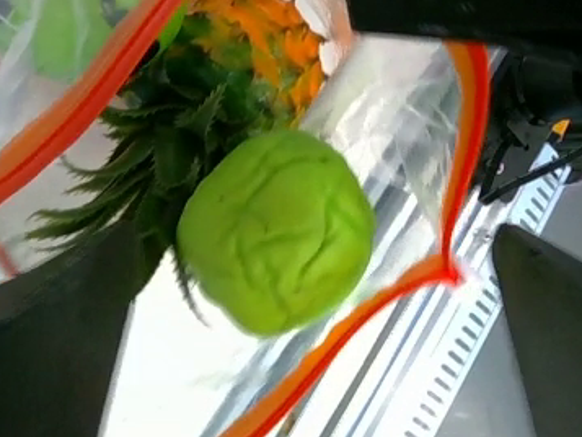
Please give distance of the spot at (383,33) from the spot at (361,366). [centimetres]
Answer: about 34.9 cm
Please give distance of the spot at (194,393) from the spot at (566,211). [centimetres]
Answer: about 34.3 cm
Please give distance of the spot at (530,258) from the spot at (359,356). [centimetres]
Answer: about 33.8 cm
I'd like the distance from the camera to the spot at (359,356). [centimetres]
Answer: about 44.9 cm
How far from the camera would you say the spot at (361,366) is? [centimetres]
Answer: about 45.1 cm
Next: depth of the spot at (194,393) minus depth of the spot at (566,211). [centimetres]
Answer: about -13.8 cm
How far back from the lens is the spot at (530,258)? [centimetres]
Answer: about 12.3 cm
